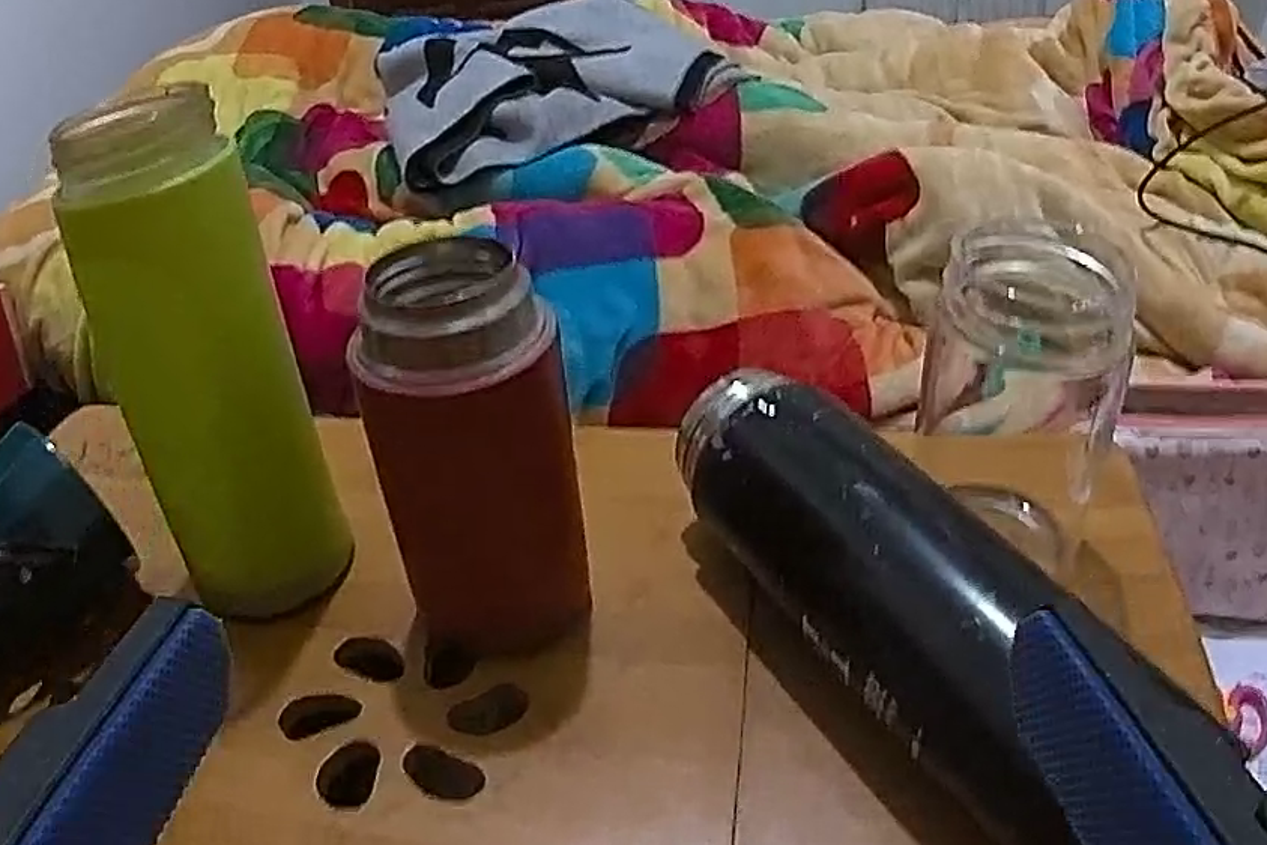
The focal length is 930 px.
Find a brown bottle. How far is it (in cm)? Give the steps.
Position in the image: (477, 453)
Edges: (376, 476), (572, 428)
Span in the image = sqrt((572 - 376)**2 + (476 - 428)**2) = 202 px
Real span ~ 5.8 cm
Depth = focal length * real span / span in the image = 930 * 5.8 / 202 = 26.7 cm
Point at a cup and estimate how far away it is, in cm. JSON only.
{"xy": [26, 513], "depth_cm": 26.6}
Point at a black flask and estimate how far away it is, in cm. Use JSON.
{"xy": [875, 633], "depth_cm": 23.3}
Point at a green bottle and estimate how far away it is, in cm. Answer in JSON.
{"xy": [199, 348], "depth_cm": 26.0}
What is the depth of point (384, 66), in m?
0.938
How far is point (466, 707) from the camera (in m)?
0.276
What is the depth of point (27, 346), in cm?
62.0
